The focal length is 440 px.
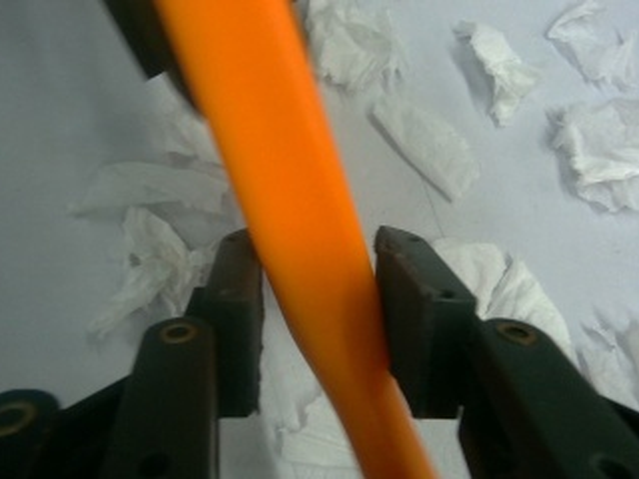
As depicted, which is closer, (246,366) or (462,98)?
(246,366)

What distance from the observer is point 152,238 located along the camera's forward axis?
17.1 cm

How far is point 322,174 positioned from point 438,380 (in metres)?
0.042

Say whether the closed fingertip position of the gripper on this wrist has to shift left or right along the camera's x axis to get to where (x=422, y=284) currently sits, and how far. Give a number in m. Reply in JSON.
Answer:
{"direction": "right", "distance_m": 0.019}

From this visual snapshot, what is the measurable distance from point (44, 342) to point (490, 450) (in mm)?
152

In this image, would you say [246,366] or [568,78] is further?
[568,78]

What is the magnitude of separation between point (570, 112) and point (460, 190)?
79 mm

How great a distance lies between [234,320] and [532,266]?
0.177 m

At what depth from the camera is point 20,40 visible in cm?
18.0

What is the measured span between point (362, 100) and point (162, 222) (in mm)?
111

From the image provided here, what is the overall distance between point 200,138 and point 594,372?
7.86 inches

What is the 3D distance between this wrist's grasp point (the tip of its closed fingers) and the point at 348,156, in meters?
0.102

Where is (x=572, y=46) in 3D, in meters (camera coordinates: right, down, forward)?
(0.140, -0.108, 0.254)

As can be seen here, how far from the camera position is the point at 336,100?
20.9cm

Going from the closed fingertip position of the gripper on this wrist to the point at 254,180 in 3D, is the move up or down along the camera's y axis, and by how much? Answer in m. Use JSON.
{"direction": "up", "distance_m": 0.017}

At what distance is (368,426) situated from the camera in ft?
0.313

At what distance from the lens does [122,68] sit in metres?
0.188

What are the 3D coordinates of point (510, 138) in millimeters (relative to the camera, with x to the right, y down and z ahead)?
(95, -51, 227)

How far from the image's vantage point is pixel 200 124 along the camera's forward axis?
0.185 metres

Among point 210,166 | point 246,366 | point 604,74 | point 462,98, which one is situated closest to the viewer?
point 246,366

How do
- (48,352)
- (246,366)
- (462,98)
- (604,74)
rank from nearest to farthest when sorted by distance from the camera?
(246,366), (48,352), (462,98), (604,74)

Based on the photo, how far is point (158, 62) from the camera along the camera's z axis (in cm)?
8.1

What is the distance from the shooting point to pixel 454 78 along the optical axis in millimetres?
230

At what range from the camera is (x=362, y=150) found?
20.6 cm

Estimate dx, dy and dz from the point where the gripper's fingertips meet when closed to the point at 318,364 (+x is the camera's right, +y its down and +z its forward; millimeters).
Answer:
(1, 20, -20)

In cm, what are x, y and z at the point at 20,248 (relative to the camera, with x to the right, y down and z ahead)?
(-11.6, 0.3, 15.8)

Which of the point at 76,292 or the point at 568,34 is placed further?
the point at 568,34
